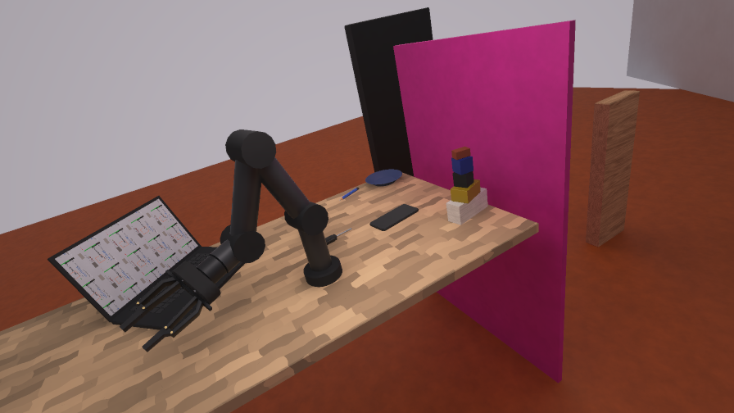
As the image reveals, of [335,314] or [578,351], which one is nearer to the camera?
[335,314]

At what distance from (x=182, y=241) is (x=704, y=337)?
6.140 feet

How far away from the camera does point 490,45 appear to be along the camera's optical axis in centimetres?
99.7

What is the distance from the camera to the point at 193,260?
3.761 feet

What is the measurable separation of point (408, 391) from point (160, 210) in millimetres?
1085

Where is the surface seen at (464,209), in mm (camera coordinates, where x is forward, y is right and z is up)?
(1031, 274, -8)

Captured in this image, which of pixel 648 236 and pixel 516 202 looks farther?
pixel 648 236

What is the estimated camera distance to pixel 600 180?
68.60 inches

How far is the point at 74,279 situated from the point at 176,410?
498mm

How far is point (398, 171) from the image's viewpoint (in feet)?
4.786

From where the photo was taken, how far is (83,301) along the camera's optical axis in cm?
108.9

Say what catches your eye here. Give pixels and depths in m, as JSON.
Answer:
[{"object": "block", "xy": [463, 179], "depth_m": 1.013}, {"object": "phone", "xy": [393, 217], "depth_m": 1.144}, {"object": "laptop", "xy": [134, 264], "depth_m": 1.041}]

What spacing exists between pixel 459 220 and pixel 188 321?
71.6 cm

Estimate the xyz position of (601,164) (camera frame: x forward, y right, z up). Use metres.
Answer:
(1.709, 1.099, 0.198)

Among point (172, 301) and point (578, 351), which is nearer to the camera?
point (172, 301)

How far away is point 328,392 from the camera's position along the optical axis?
4.730 ft

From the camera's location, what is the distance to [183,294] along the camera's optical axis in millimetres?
987

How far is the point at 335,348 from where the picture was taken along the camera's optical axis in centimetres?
75.1
